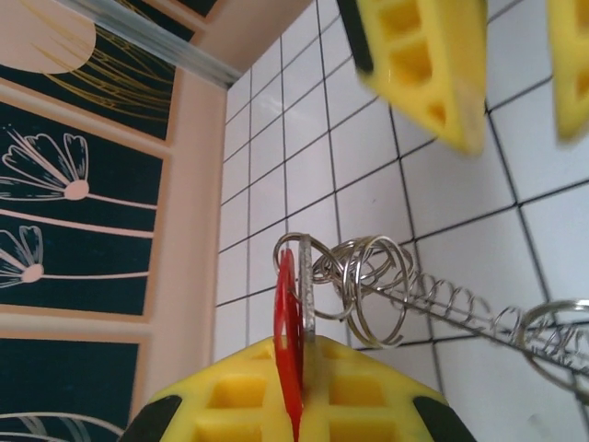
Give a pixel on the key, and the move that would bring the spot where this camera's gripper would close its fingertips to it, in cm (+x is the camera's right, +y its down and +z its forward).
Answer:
(309, 318), offset (0.2, -1.6, -2.4)

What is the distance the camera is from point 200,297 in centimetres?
67.7

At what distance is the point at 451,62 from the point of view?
9.2cm

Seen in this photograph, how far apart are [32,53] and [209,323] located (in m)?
0.560

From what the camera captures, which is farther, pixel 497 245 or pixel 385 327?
pixel 385 327

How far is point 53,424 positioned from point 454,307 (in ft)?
1.725

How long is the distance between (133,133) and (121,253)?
0.241 metres

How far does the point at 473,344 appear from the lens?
30.5cm

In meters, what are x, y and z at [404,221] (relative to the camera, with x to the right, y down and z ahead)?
(0.119, -0.002, 0.388)

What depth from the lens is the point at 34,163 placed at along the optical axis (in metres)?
0.567

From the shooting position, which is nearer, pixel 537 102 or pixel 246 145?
pixel 537 102

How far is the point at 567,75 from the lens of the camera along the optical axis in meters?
0.078

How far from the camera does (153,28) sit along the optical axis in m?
0.766

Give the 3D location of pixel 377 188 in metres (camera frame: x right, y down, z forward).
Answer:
(0.100, -0.041, 0.428)

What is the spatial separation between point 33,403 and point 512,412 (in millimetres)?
554

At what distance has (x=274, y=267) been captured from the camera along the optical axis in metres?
0.544

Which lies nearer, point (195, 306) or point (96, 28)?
point (195, 306)

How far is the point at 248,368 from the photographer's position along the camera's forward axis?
74mm
